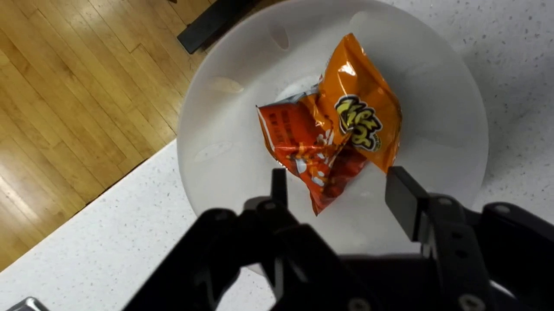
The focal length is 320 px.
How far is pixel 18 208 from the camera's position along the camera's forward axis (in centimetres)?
138.7

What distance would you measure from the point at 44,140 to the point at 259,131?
53.95 inches

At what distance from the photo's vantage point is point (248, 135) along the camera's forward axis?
286mm

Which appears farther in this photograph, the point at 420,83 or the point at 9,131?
the point at 9,131

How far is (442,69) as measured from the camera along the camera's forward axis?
0.192m

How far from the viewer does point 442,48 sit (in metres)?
0.179

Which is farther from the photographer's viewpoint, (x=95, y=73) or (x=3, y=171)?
(x=3, y=171)

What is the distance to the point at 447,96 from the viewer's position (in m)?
0.203

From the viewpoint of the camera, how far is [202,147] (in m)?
0.234

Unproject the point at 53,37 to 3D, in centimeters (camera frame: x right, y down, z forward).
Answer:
(-83.8, -42.5, 117.0)

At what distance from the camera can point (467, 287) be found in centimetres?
7.3

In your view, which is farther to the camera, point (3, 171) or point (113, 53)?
point (3, 171)

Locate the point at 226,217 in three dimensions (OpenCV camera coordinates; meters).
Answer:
(-0.019, 0.024, 0.114)

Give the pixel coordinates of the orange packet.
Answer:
[372,112]

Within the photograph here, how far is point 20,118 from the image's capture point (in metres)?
1.270

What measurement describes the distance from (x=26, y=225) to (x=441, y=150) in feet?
5.727

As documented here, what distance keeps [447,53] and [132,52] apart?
1.204 m

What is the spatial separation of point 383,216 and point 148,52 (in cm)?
112.8
